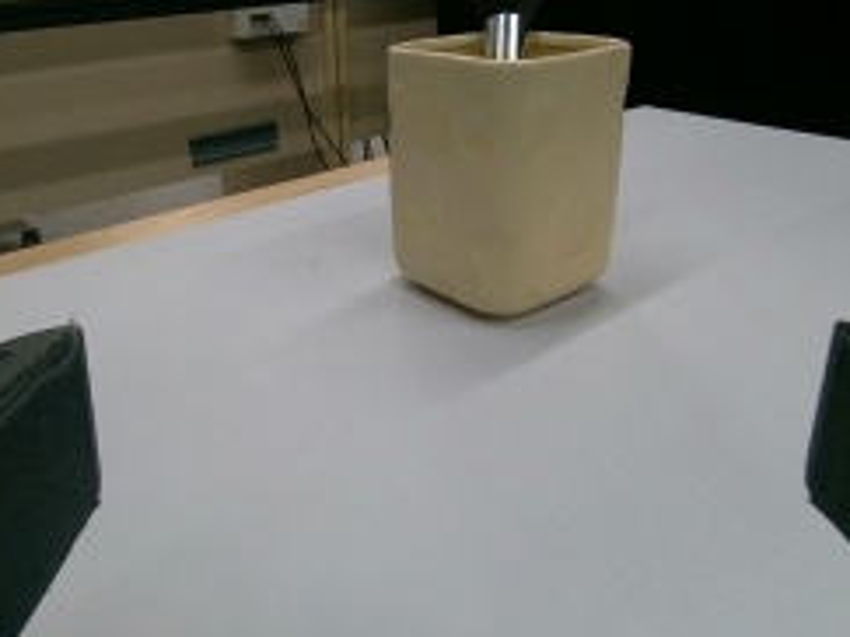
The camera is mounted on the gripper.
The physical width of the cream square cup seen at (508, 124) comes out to 9.7 cm.
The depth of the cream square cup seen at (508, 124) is 28.4 cm.
